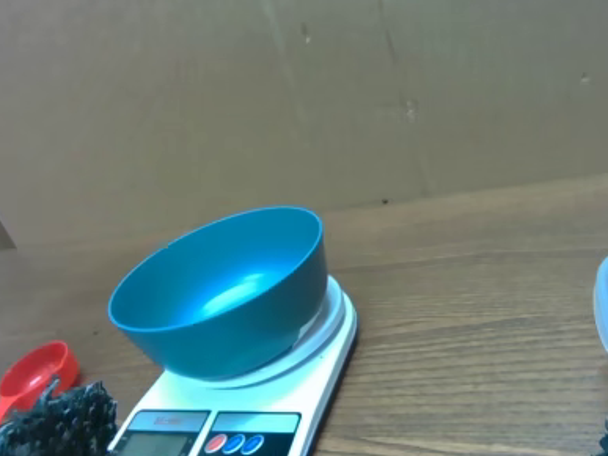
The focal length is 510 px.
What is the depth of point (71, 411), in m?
0.082
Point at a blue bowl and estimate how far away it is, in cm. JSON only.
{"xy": [231, 286], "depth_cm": 46.5}
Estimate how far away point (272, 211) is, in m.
0.450
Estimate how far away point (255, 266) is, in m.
0.467
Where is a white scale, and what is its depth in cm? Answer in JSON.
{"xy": [209, 447], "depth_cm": 33.4}
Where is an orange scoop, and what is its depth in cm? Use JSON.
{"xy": [49, 362], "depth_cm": 49.0}
